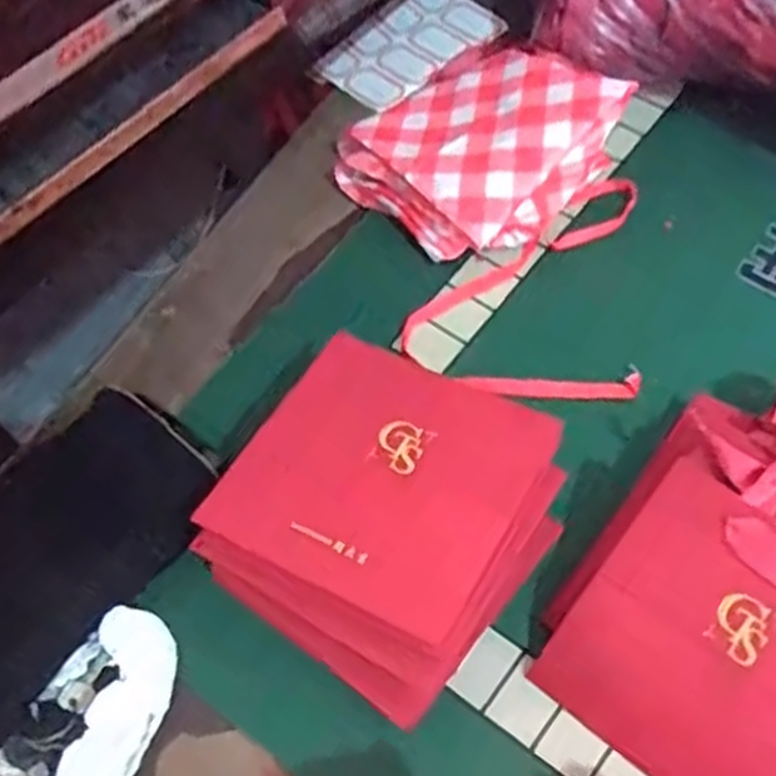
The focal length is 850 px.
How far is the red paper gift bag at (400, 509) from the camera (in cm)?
43.7
